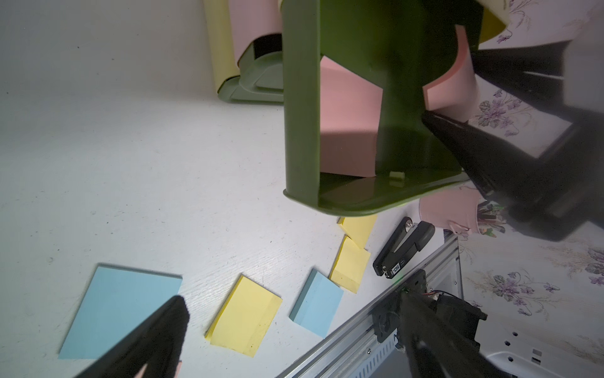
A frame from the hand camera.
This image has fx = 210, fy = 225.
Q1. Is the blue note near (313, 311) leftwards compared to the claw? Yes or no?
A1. no

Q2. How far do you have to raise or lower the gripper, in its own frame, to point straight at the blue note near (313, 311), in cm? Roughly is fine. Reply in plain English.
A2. Viewed through the wrist-mounted camera, the blue note near (313, 311) is displaced vertically from the gripper's boresight by 23 centimeters down.

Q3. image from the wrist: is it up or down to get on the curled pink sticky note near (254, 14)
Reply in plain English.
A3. To be aimed dead at the curled pink sticky note near (254, 14), I should move in my camera view up.

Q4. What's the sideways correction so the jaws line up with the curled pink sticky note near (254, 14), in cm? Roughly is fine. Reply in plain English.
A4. In the left-right direction, the curled pink sticky note near (254, 14) is displaced from the claw by 3 centimeters to the left.

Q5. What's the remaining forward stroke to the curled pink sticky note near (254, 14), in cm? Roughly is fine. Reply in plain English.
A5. The forward offset of the curled pink sticky note near (254, 14) from the gripper's fingertips along the tool axis is 12 centimeters.

